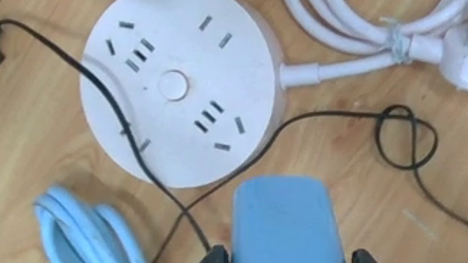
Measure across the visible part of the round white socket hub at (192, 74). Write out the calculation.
True size ≈ 8.2 cm
Opposite edges: (126, 116), (267, 27)
Size in the image = sqrt((267 - 126)^2 + (116 - 27)^2) = 167 px
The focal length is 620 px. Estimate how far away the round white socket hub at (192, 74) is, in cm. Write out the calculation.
Depth = focal length * true size / size in the image = 620 * 8.2 / 167 = 30.4 cm
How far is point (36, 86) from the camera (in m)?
0.346
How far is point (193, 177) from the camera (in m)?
0.305
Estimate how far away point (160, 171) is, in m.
0.308
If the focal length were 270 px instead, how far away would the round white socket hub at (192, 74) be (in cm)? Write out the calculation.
Depth = focal length * true size / size in the image = 270 * 8.2 / 167 = 13.3 cm
